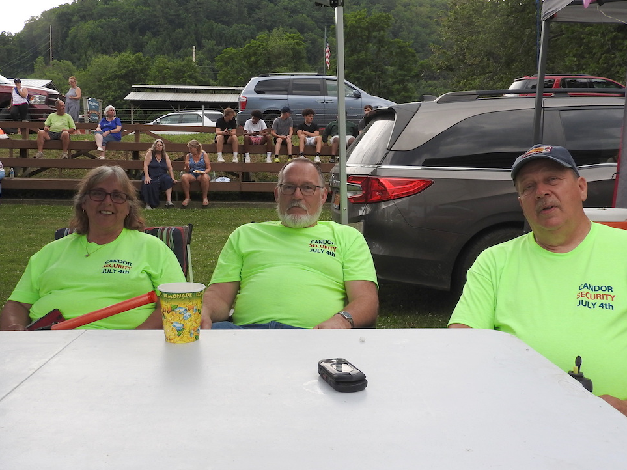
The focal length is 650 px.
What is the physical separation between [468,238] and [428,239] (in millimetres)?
279

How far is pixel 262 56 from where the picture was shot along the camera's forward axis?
6085 centimetres

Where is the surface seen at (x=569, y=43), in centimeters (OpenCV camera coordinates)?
(813, -608, 2097)

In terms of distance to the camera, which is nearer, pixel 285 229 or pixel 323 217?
pixel 285 229

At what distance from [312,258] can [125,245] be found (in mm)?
848

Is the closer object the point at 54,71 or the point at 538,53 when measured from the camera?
the point at 538,53

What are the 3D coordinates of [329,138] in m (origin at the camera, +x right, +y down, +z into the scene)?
(0.33, -2.01, 13.70)

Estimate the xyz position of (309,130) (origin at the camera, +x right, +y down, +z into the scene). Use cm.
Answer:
(-9, -226, 1414)

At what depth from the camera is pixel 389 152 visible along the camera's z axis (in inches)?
188

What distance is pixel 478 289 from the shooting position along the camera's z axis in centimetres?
231

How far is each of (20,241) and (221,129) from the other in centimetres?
620

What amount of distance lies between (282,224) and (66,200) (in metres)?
10.0

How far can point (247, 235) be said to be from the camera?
314 centimetres

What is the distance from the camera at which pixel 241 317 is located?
2.94 m

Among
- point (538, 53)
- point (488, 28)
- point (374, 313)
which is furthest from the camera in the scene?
point (488, 28)

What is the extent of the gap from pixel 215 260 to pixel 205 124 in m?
18.6

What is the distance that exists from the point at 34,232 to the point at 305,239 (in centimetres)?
691

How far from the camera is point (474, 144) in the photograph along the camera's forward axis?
4730mm

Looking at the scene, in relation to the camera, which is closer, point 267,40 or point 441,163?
point 441,163

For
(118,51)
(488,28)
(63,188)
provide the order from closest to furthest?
(63,188), (488,28), (118,51)

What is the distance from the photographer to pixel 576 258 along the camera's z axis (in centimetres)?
222

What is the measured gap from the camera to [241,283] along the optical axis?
3053 mm

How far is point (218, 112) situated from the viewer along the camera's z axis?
957 inches
